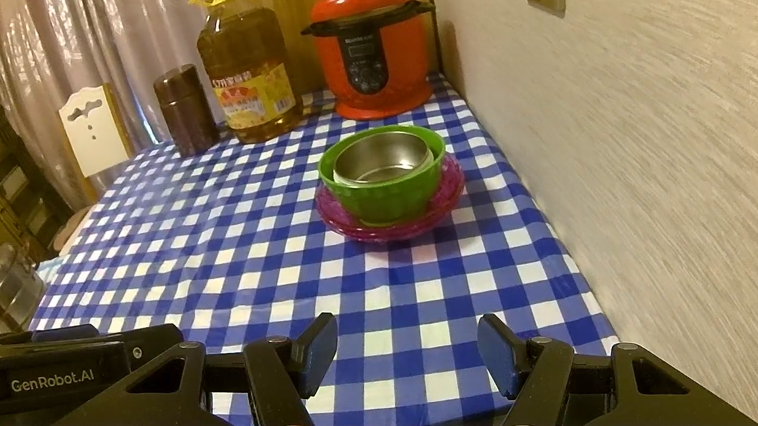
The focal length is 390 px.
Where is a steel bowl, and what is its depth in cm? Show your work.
Pixel: (383, 156)
Opposite edges: (333, 167), (428, 147)
Apparent size = √((428 - 333)² + (167 - 147)²) = 97 px
Real size ≈ 11.7 cm
Distance = focal length × real size / apparent size = 390 × 11.7 / 97 = 47.0 cm
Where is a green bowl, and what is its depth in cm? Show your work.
Pixel: (380, 204)
Opposite edges: (329, 189), (441, 162)
Apparent size = √((441 - 329)² + (189 - 162)²) = 115 px
Real size ≈ 12.5 cm
Distance = focal length × real size / apparent size = 390 × 12.5 / 115 = 42.4 cm
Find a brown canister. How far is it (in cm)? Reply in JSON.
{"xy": [178, 90], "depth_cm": 71.5}
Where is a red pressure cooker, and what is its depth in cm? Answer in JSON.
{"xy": [365, 26], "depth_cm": 61.4}
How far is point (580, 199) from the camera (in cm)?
36.6
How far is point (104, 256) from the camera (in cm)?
56.2
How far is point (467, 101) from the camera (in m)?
0.753
